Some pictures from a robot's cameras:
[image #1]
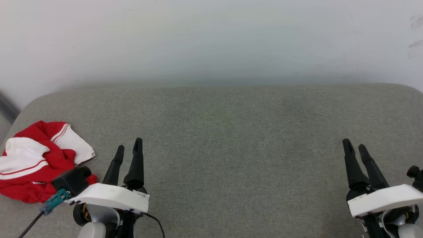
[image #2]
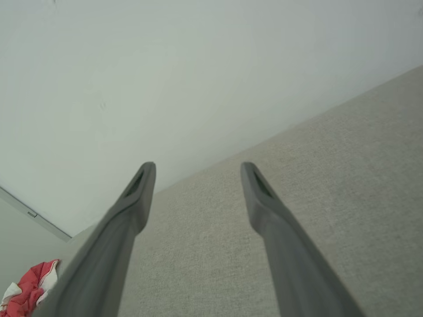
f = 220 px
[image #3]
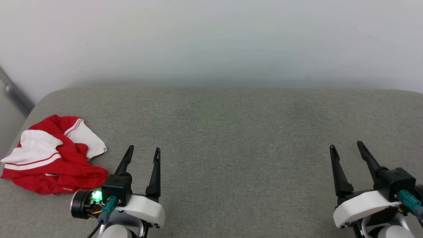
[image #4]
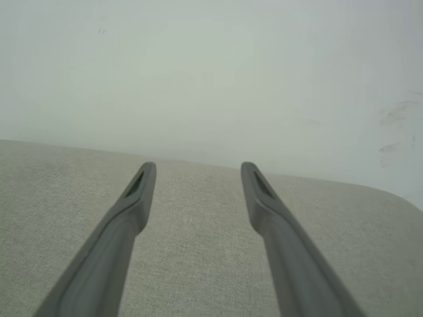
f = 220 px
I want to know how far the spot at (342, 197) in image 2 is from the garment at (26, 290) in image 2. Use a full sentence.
The real-world distance between the spot at (342, 197) in image 2 and the garment at (26, 290) in image 2 is approximately 654 mm.

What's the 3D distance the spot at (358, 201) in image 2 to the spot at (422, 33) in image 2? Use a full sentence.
The direct distance between the spot at (358, 201) in image 2 and the spot at (422, 33) in image 2 works out to 497 mm.

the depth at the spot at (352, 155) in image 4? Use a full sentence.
The distance between the lens and the spot at (352, 155) in image 4 is 597 mm.

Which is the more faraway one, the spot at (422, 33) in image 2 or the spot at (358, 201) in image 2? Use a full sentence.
Checking the spot at (422, 33) in image 2 against the spot at (358, 201) in image 2, the farther from the camera turns out to be the spot at (422, 33) in image 2.

